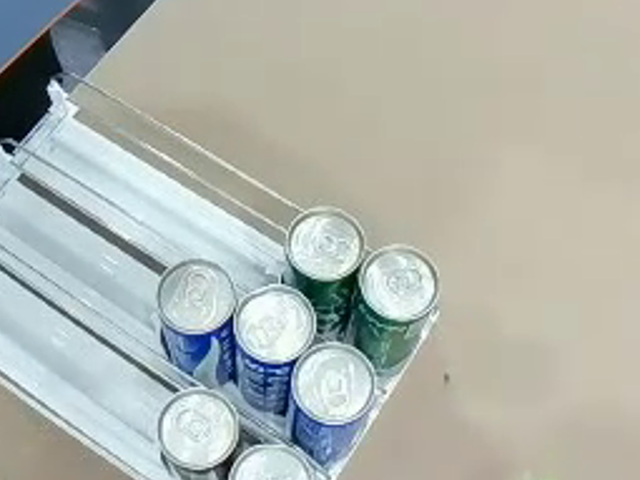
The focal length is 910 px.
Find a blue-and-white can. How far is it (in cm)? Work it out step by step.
Location: (330, 395)
Opposite edges: (291, 396), (368, 412)
Size in pixels = √((368 - 291)² + (412 - 396)²) = 79 px
True size ≈ 4.7 cm
Depth = focal length · true size / size in pixels = 910 · 4.7 / 79 = 54.1 cm
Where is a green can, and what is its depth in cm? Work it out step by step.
Location: (397, 282)
Opposite edges: (354, 304), (431, 315)
Size in pixels = √((431 - 354)² + (315 - 304)²) = 78 px
True size ≈ 4.9 cm
Depth = focal length · true size / size in pixels = 910 · 4.9 / 78 = 57.2 cm
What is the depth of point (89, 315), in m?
0.701
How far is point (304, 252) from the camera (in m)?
0.580
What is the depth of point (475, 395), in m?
0.684
